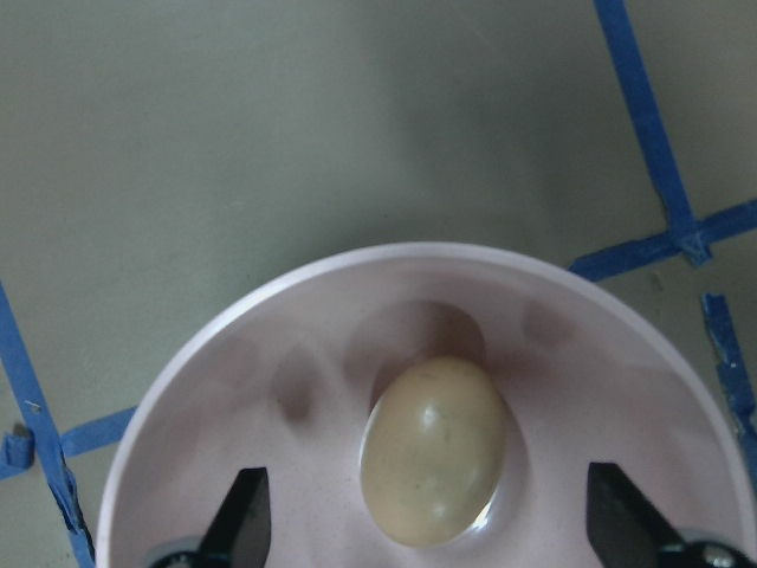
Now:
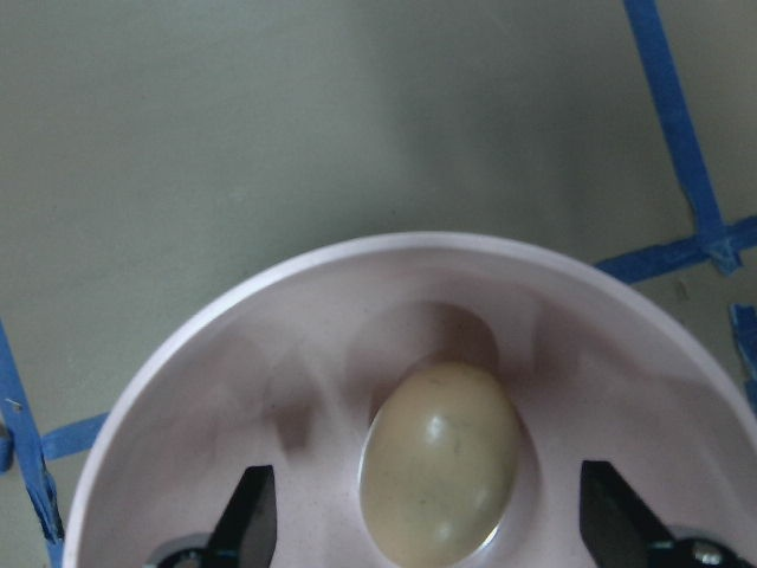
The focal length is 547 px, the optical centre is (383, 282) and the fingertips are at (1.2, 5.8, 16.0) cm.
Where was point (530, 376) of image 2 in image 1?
[515, 366]
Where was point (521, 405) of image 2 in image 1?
[507, 393]
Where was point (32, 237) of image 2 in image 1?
[44, 248]
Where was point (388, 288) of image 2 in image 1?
[384, 290]
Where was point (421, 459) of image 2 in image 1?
[415, 448]
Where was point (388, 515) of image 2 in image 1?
[386, 499]
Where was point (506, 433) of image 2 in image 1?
[494, 420]
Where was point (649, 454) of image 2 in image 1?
[625, 434]
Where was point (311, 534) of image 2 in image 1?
[317, 517]
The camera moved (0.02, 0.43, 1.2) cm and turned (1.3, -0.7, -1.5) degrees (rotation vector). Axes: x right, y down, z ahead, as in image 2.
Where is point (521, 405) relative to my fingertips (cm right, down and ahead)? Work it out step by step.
Match in image 1: (507, 393)
Lens distortion: small
Corrected for the turn = (507, 393) rotated by (-1.3, 0.7, 1.5) degrees = (512, 410)
Disparity in x = 512 - 521 = -9 px, too small to triangulate
Depth by eye ~ 17.1 cm
Right of the camera = (x - centre x) * depth / focal length = (521 - 383) * 17.1 / 547 = 4.3 cm
Down from the camera = (y - centre y) * depth / focal length = (405 - 282) * 17.1 / 547 = 3.8 cm
Offset = (right, down, depth) - fingertips = (4.3, 3.8, 17.1) - (1.2, 5.8, 16.0) = (3.1, -2.0, 1.1) cm
Between the fingers? no
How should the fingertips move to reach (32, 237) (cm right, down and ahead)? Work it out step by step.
Match in image 1: (44, 248)
Lens distortion: small
Corrected for the turn = (44, 248) rotated by (-1.3, 0.7, 1.5) degrees = (54, 252)
Disparity in x = 54 - 32 = 22 px
Pixels from centre = 54 - 383 = -329 px
Depth = (focal length * move right - pixels from centre * move ahead) / disparity = (547 * 0.02 - (-329) * 1.2) / 22 = (10.94 - (-394.8)) / 22 = 405.74 / 22 = 18.4 cm
Right of the camera = (x - centre x) * depth / focal length = (32 - 383) * 18.4 / 547 = -11.8 cm
Down from the camera = (y - centre y) * depth / focal length = (237 - 282) * 18.4 / 547 = -1.5 cm
Offset = (right, down, depth) - fingertips = (-11.8, -1.5, 18.4) - (1.2, 5.8, 16.0) = (-13.0, -7.3, 2.4) cm
Between the fingers? no
